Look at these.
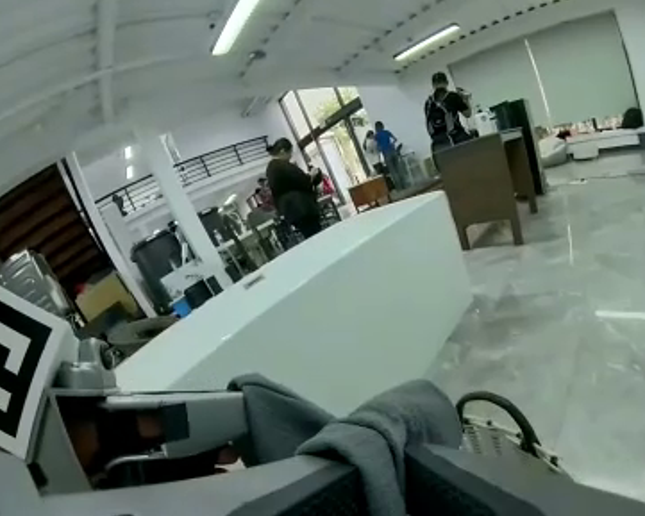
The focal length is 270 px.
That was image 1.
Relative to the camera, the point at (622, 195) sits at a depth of 1.472 metres.
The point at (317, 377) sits 0.663 metres from the camera.
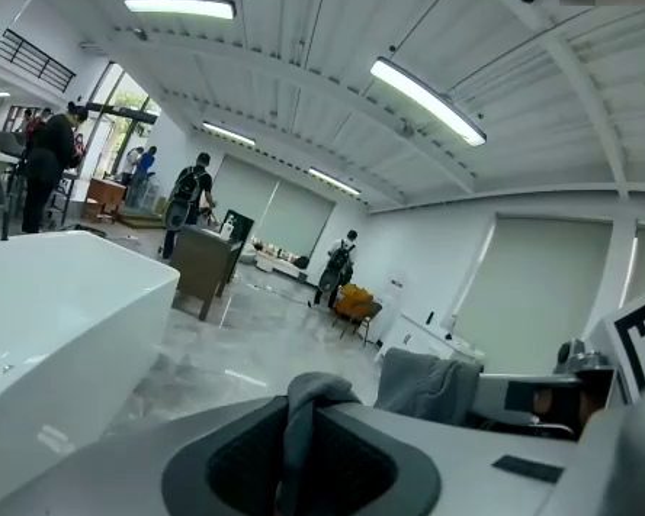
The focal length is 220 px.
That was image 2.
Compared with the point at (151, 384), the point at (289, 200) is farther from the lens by 4.018 metres.
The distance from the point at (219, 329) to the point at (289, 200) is 3.646 metres.
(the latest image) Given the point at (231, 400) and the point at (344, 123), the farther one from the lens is the point at (344, 123).
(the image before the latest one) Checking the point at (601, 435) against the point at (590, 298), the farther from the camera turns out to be the point at (590, 298).
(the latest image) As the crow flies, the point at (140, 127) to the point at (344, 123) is 5.309 metres.
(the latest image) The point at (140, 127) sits 4.250 metres from the camera.
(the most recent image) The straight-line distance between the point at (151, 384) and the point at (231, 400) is 0.468 metres.
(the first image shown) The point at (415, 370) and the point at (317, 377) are 0.436 metres apart.
